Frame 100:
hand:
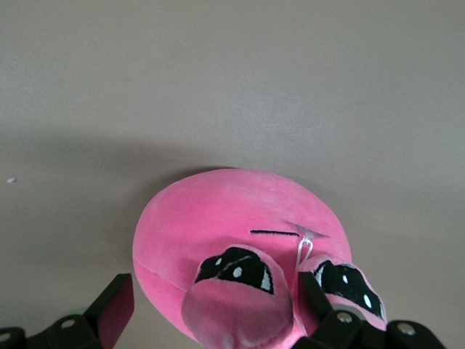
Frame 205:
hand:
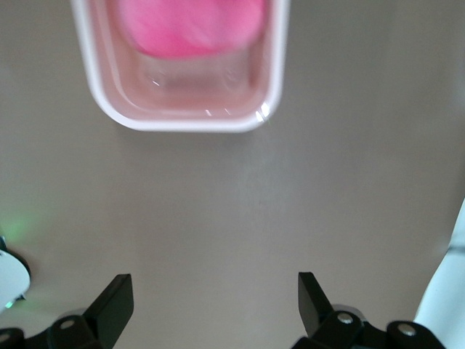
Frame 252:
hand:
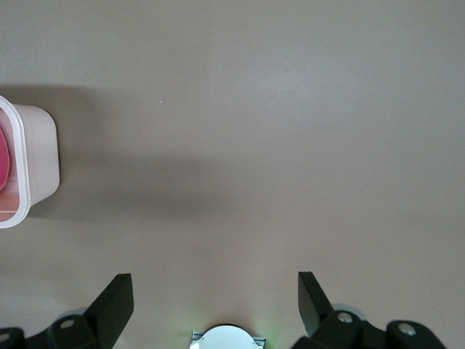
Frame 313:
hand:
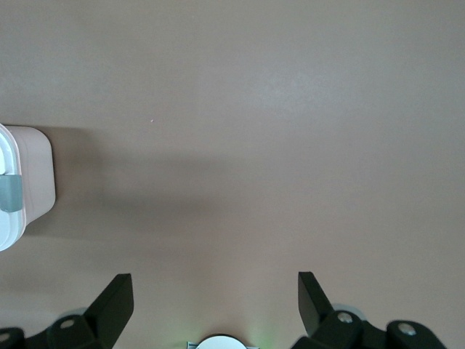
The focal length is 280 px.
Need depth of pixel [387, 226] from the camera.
64.1 cm
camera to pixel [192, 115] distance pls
60.1 cm
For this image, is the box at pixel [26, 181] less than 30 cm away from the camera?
No
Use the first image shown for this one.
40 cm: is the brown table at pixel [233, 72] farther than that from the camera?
No
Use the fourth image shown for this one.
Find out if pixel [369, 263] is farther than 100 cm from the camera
No
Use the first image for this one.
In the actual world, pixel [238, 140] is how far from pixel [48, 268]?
24.1 cm
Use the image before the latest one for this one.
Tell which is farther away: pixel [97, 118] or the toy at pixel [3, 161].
Pixel [97, 118]
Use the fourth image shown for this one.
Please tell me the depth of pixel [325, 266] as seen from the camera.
66.4 cm
